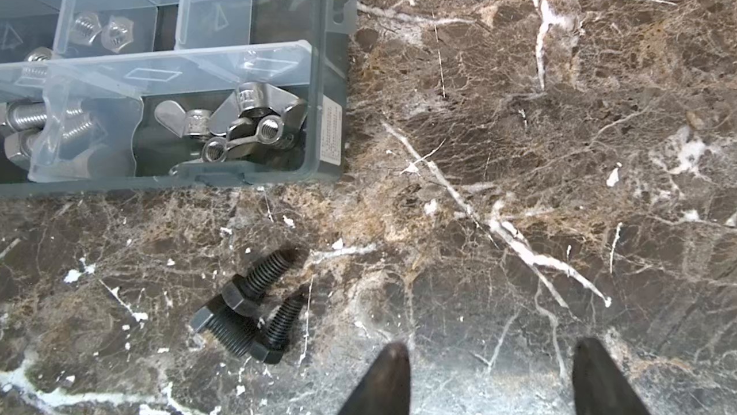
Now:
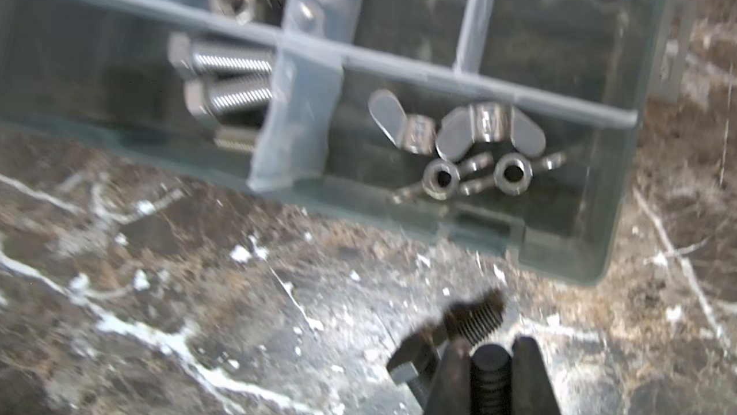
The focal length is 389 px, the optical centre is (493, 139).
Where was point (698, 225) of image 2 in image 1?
[435, 132]
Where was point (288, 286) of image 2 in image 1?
[115, 290]
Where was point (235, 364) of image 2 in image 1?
[71, 378]
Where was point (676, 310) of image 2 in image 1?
[432, 203]
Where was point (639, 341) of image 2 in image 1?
[409, 238]
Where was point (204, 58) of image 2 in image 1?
[22, 118]
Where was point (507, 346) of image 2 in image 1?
[304, 279]
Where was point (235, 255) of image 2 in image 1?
[67, 278]
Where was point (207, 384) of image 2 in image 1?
[46, 407]
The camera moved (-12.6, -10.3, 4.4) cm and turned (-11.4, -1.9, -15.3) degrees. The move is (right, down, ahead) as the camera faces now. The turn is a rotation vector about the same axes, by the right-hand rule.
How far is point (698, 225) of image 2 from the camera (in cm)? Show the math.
In image 1: (435, 132)
Lens distortion: small
Without the rotation = (435, 132) rotated by (11.4, 1.9, 15.3) degrees = (461, 40)
Shift in x = 461 − 698 = -237 px
Pixels from centre = 461 − 493 = -32 px
Depth = (focal length × move right − pixels from centre × move ahead) ÷ shift = (389 × (-12.6) − (-32) × 4.4) ÷ (-237) = (-4901.4 − (-140.8)) ÷ (-237) = -4760.6 ÷ (-237) = 20.1 cm
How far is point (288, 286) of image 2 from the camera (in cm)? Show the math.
In image 1: (115, 290)
Lens distortion: small, but non-square pixels can throw off triangulation
Estimated depth ≈ 21.7 cm
